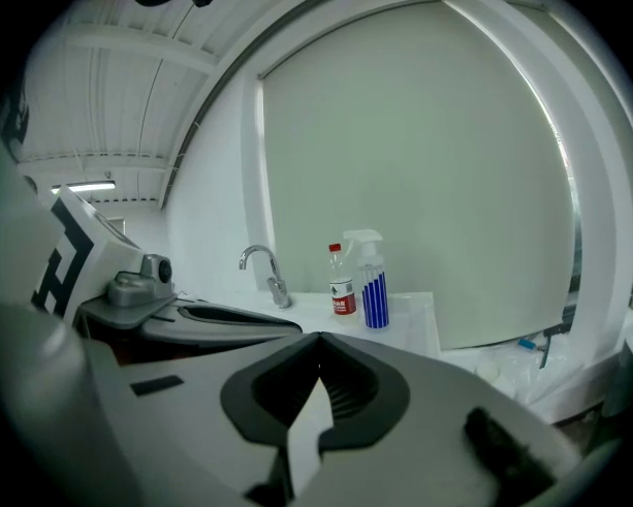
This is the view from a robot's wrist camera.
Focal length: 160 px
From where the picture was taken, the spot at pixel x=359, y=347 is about 0.078 m away.
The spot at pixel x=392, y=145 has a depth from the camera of 0.543 m.
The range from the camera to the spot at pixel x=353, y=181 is 0.653 m.
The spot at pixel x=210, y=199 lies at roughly 1.043 m from the camera.
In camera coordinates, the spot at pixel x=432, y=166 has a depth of 0.480 m.
